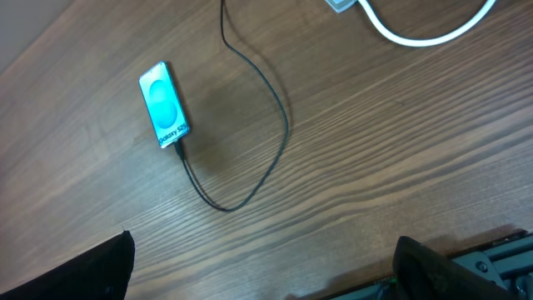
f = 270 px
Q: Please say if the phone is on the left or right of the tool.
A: Left.
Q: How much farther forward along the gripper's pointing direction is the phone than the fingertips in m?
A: Approximately 0.399 meters.
